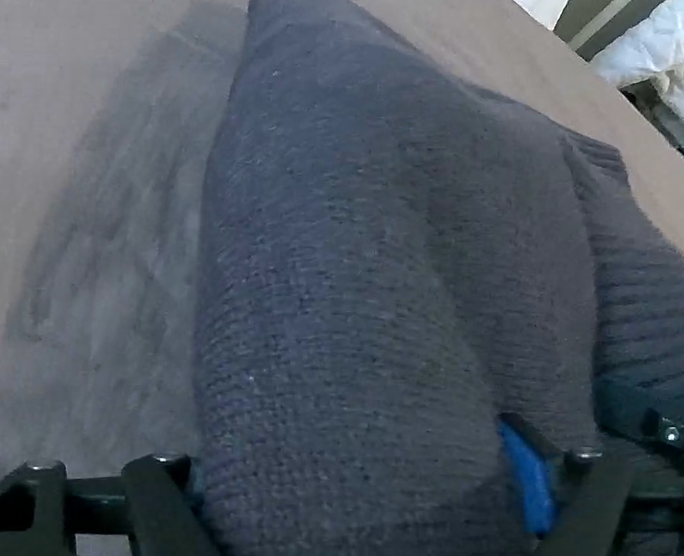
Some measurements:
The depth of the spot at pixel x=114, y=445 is 163 millimetres.
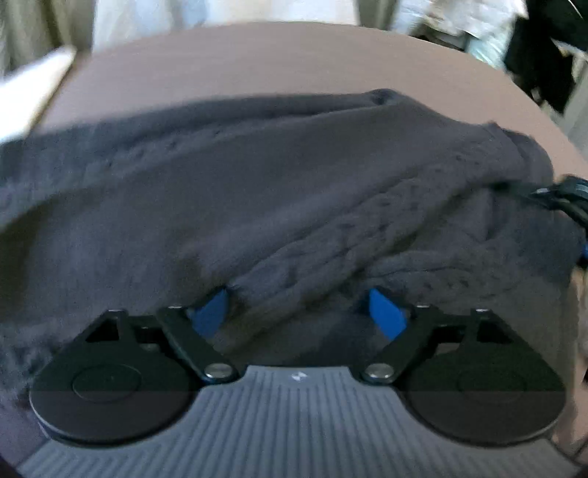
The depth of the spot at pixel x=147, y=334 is 78 millimetres.
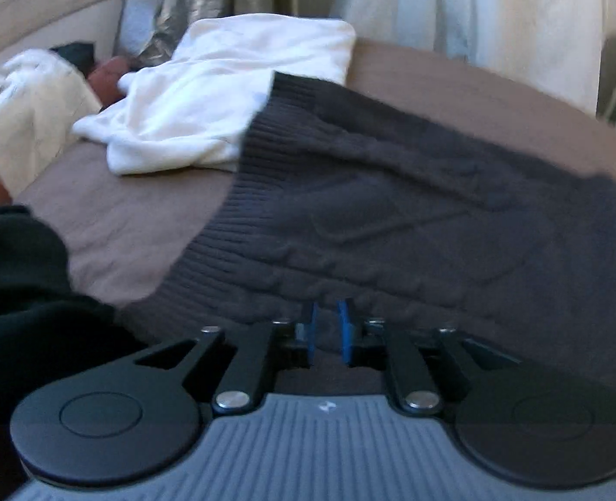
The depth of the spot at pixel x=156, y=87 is 338 millimetres.
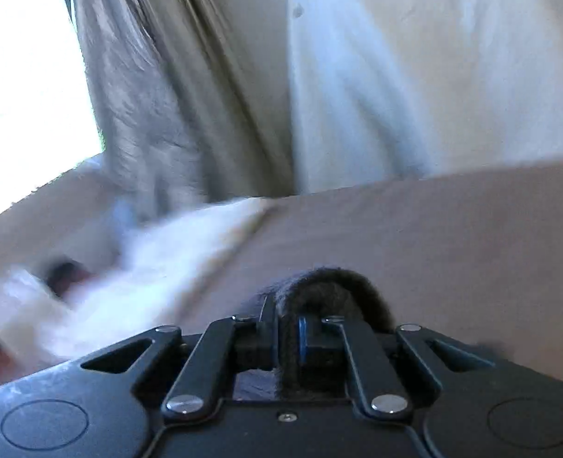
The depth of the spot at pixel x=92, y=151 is 1045 millimetres.
